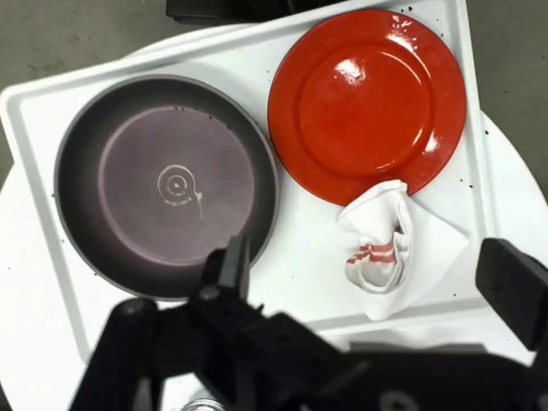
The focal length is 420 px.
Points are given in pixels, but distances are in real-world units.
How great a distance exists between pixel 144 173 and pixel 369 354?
0.566m

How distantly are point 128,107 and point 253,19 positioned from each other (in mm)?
765

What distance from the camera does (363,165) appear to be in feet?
1.873

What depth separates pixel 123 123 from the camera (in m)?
0.593

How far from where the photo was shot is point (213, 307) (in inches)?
4.41

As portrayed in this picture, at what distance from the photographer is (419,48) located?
1.709 ft

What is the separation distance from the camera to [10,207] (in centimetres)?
65.8

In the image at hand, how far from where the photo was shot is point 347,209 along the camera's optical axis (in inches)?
22.07

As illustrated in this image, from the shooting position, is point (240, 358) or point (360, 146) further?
point (360, 146)

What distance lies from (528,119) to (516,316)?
134.3cm

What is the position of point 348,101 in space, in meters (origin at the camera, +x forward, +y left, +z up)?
(0.556, -0.099, 0.138)

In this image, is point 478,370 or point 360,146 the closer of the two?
point 478,370

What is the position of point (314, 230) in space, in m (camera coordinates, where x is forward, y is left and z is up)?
(0.608, -0.060, -0.037)

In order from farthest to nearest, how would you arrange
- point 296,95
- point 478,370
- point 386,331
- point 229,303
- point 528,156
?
point 528,156, point 386,331, point 296,95, point 229,303, point 478,370

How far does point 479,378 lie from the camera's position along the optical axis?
0.088 meters

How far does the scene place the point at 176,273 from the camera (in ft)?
2.054

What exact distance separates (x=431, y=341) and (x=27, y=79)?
4.949ft

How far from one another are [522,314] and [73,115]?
0.630 metres

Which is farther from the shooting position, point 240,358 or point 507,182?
point 507,182

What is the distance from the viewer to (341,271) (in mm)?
616

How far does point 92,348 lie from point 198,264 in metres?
0.245

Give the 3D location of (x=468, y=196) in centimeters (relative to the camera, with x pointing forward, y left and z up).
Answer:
(56.9, -26.7, 1.2)

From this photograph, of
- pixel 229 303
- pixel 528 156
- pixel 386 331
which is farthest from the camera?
pixel 528 156
